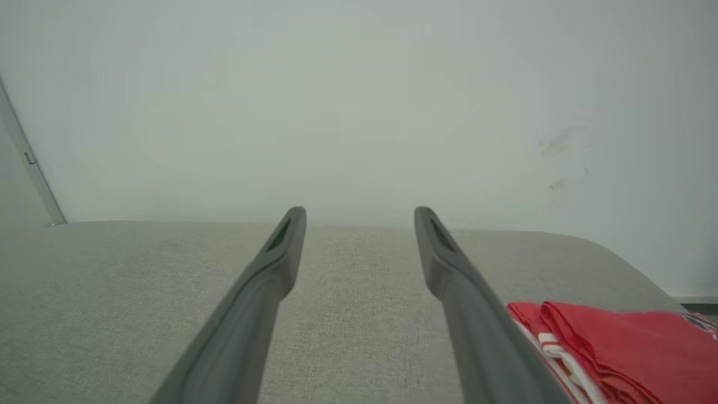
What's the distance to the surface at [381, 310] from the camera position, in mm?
~294 millimeters

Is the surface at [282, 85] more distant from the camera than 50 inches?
no

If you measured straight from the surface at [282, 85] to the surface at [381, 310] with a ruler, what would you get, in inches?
~20.9 inches

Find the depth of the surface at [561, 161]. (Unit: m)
~0.588 meters

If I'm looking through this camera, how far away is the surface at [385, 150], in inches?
~25.0 inches

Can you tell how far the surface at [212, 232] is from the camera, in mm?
~492 millimeters

